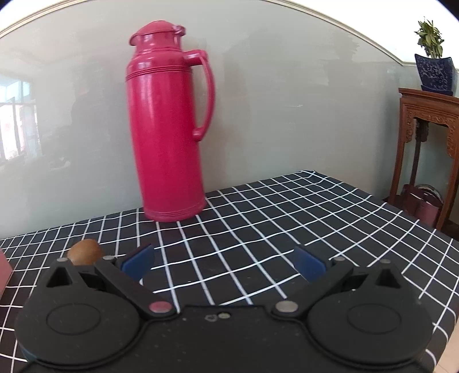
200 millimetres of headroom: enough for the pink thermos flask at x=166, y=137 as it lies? No
